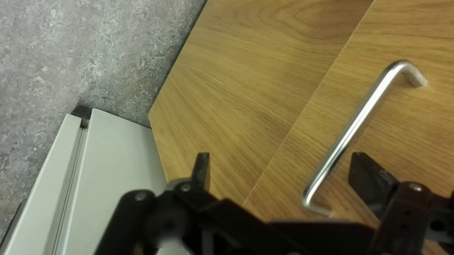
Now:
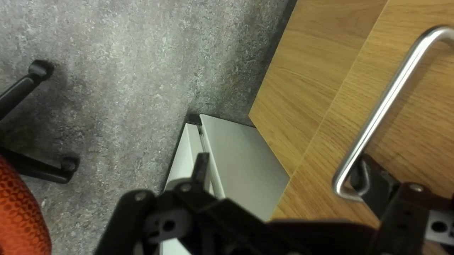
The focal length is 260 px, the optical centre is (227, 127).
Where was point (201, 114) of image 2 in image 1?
[94, 109]
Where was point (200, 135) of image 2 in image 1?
[83, 129]
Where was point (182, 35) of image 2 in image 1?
[77, 12]
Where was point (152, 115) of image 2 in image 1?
[28, 102]
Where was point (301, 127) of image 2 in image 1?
[186, 122]
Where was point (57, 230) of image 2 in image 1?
out of view
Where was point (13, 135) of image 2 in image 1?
out of view
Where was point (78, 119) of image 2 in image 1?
out of view
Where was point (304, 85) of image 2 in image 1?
[196, 78]
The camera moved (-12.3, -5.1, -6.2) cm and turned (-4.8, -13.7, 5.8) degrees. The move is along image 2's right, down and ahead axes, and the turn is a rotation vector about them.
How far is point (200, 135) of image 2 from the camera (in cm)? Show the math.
In image 1: (83, 129)
Lens distortion: small
Corrected for the turn = (83, 129) rotated by (4.8, 13.7, -5.8) degrees = (156, 118)
Parallax in x = 156 - 200 = -44 px
Pixels from centre = 156 - 227 = -71 px
Depth = (focal length * move right - pixels from centre * move ahead) / parallax = (260 * (-12.3) - (-71) * (-6.2)) / (-44) = (-3198 - 440.2) / (-44) = -3638.2 / (-44) = 82.7 cm
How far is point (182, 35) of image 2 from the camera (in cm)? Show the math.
In image 1: (77, 12)
Lens distortion: small
Corrected for the turn = (77, 12) rotated by (4.8, 13.7, -5.8) degrees = (137, 11)
Parallax in x = 137 - 182 = -45 px
Pixels from centre = 137 - 227 = -90 px
Depth = (focal length * move right - pixels from centre * move ahead) / parallax = (260 * (-12.3) - (-90) * (-6.2)) / (-45) = (-3198 - 558) / (-45) = -3756 / (-45) = 83.5 cm
